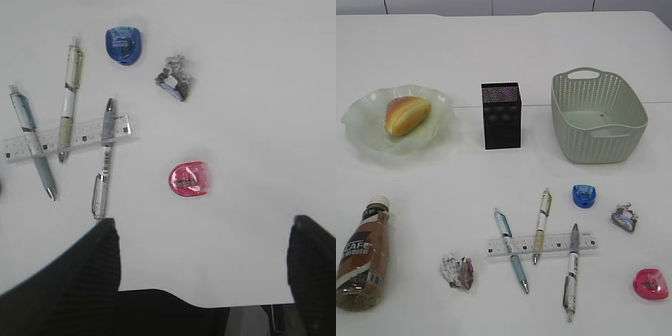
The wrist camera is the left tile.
Sideways, where's the pink sharpener located at (188,178) compared to the fingertips (inches)? Use a full sentence.
Lining my fingers up with the pink sharpener located at (188,178) takes a sideways move of 0.4 inches to the left.
How far in front of the end effector tip, along its axis, is the pink sharpener located at (188,178) (inches)? Use a full sentence.
Only counting the approach direction, the pink sharpener located at (188,178) is forward of the fingertip plane by 8.8 inches.
